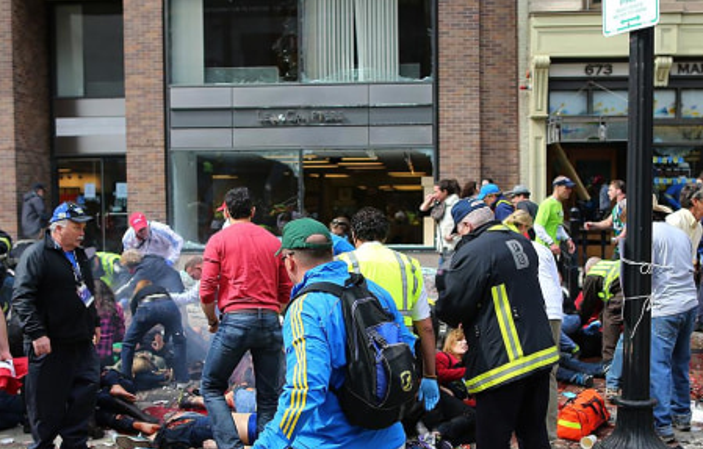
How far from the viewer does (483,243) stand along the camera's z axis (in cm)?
535

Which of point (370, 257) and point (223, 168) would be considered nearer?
point (370, 257)

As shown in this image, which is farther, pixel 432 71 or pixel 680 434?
pixel 432 71

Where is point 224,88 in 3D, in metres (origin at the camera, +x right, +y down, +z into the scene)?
(-2.49, -2.68, 18.22)

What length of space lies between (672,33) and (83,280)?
497 inches

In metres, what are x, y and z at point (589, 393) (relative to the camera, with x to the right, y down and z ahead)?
(2.03, 1.44, 7.49)

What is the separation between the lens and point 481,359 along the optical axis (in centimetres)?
527

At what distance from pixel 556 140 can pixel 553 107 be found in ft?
2.05

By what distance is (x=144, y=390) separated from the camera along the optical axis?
9.48 m

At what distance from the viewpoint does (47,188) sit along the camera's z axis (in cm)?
1997

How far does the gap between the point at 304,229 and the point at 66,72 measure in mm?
17679

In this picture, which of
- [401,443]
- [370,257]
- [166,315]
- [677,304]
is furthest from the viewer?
[166,315]

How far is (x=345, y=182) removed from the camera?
707 inches

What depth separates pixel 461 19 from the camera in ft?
56.7

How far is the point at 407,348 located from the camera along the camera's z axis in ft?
11.7

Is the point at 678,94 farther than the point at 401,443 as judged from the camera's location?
Yes

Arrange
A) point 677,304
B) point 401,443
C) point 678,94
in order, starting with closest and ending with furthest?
point 401,443
point 677,304
point 678,94

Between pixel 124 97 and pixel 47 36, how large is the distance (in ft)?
7.48

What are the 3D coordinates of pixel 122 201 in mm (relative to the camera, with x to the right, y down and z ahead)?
(-4893, -492, 19848)

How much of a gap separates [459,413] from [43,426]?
10.4 ft

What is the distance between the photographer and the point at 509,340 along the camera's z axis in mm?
5215

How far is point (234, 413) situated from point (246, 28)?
1240cm

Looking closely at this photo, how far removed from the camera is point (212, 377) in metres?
6.38
